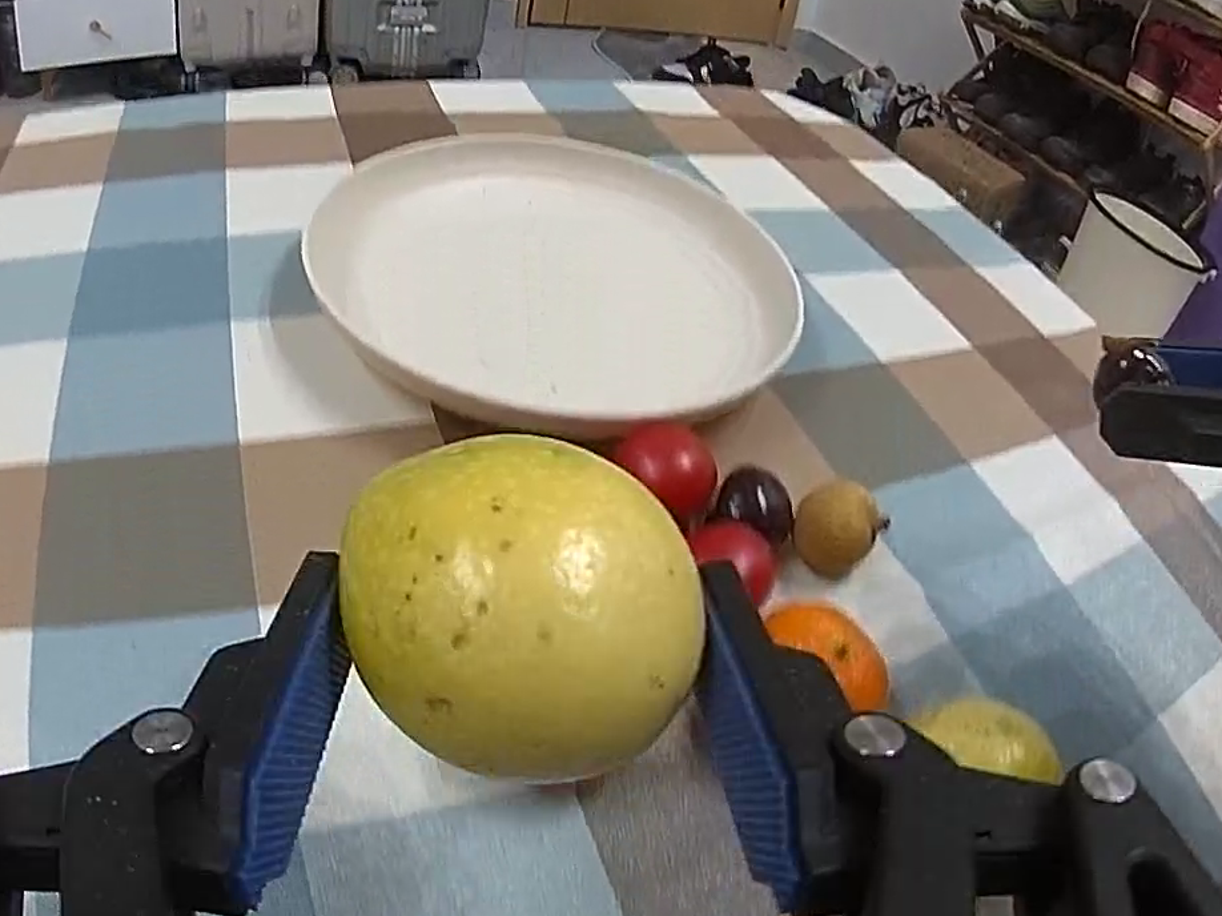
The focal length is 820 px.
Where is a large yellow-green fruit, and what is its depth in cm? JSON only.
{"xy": [522, 599], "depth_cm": 9.1}
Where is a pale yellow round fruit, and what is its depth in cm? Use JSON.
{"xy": [995, 738], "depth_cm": 14.6}
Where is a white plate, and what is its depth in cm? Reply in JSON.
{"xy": [566, 288], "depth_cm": 34.0}
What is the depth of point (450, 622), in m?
0.091
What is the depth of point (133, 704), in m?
0.178
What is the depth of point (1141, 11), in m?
1.148
